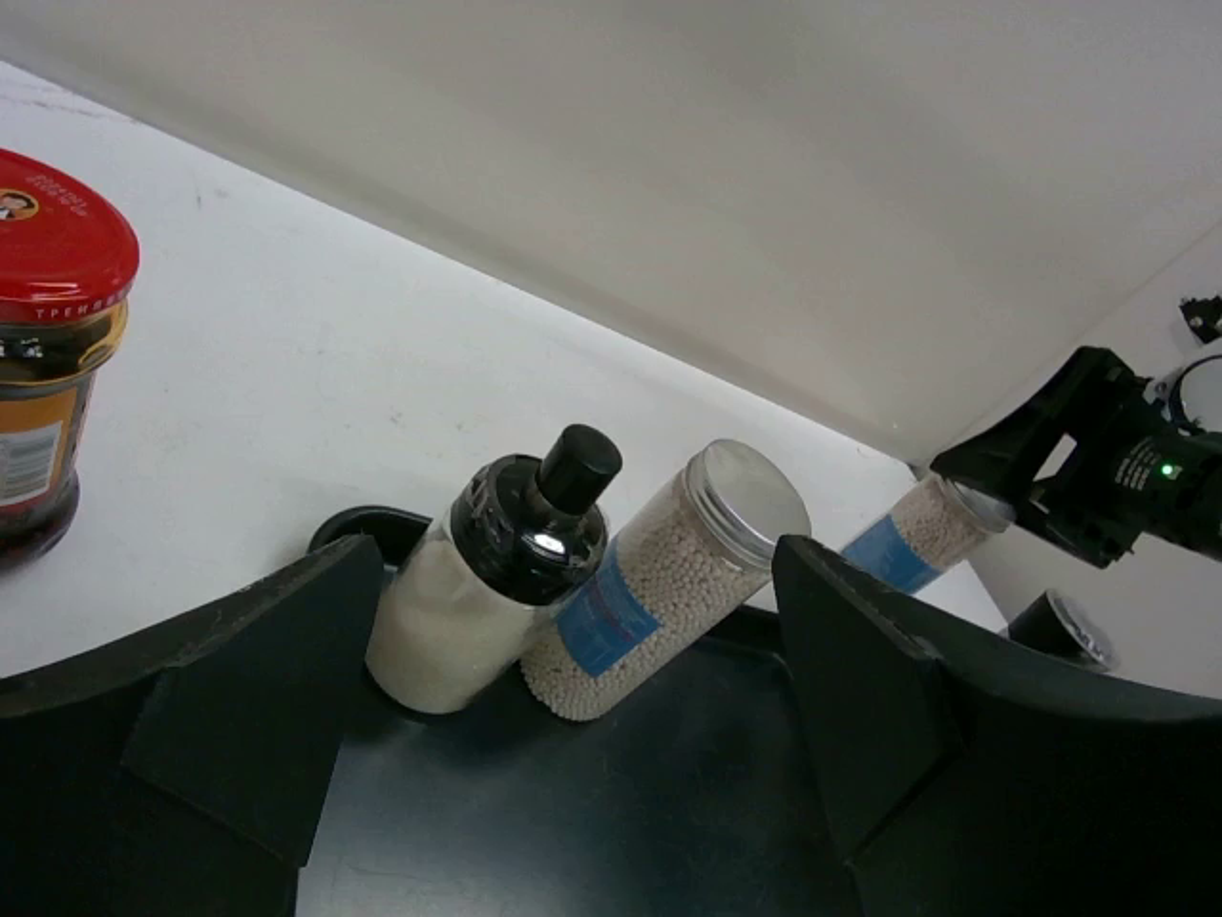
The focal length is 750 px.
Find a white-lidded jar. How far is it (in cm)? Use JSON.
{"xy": [690, 558], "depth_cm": 29.3}
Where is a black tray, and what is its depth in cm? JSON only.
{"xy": [676, 807], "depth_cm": 36.5}
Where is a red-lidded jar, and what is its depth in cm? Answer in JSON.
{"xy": [69, 253], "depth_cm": 19.6}
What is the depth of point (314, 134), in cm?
54.7
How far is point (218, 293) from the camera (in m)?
0.418
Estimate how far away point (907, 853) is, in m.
0.086
